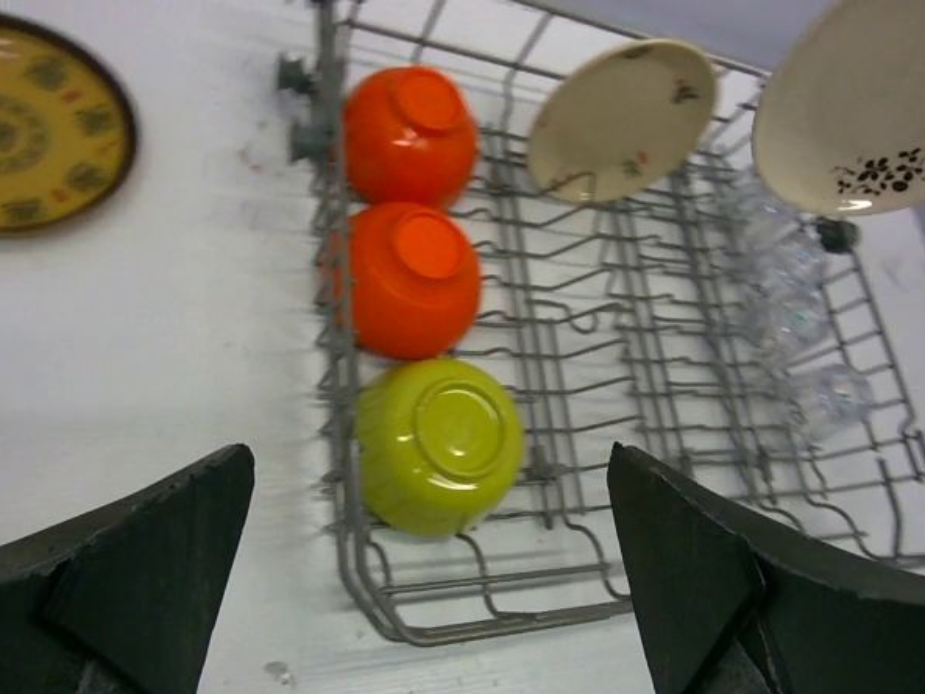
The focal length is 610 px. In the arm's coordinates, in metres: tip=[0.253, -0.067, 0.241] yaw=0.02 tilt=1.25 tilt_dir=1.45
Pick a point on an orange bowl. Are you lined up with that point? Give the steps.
Orange bowl: pixel (411, 133)
Where the gripper would land if it went straight down: (284, 563)
Offset right in the picture ≈ 0.045 m
Offset up in the picture ≈ 0.269 m
Picture right, in the arm's axes = (cos(yaw), sin(yaw)) = (cos(0.02), sin(0.02)) = (1.000, 0.020)
Picture up, in the arm's axes = (-sin(yaw), cos(yaw)) = (-0.020, 1.000)
Move = offset right × picture right + offset up × picture up = 0.045 × (1.000, 0.020) + 0.269 × (-0.020, 1.000) = (0.040, 0.270) m
New position = tip + move = (0.253, -0.067) + (0.040, 0.270) = (0.293, 0.203) m
Length of the move = √(0.040² + 0.270²) = 0.273 m
Lined up (within 0.02 m)? 0.273 ≥ 0.02, so no
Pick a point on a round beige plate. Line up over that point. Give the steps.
Round beige plate: pixel (626, 117)
Where the gripper would land if it went straight down: (284, 563)
Offset right in the picture ≈ 0.216 m
Offset up in the picture ≈ 0.335 m
Picture right, in the arm's axes = (cos(yaw), sin(yaw)) = (cos(0.02), sin(0.02)) = (1.000, 0.020)
Picture up, in the arm's axes = (-sin(yaw), cos(yaw)) = (-0.020, 1.000)
Move = offset right × picture right + offset up × picture up = 0.216 × (1.000, 0.020) + 0.335 × (-0.020, 1.000) = (0.209, 0.339) m
New position = tip + move = (0.253, -0.067) + (0.209, 0.339) = (0.462, 0.272) m
Length of the move = √(0.209² + 0.339²) = 0.398 m
Lined up to begin with (within 0.02 m)? 0.398 ≥ 0.02, so no
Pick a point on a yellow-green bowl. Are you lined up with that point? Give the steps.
Yellow-green bowl: pixel (439, 424)
Where the gripper would land if it went straight down: (284, 563)
Offset right in the picture ≈ 0.070 m
Offset up in the picture ≈ 0.073 m
Picture right, in the arm's axes = (cos(yaw), sin(yaw)) = (cos(0.02), sin(0.02)) = (1.000, 0.020)
Picture up, in the arm's axes = (-sin(yaw), cos(yaw)) = (-0.020, 1.000)
Move = offset right × picture right + offset up × picture up = 0.070 × (1.000, 0.020) + 0.073 × (-0.020, 1.000) = (0.069, 0.074) m
New position = tip + move = (0.253, -0.067) + (0.069, 0.074) = (0.322, 0.007) m
Length of the move = √(0.069² + 0.074²) = 0.101 m
Lined up (within 0.02 m)? 0.101 ≥ 0.02, so no
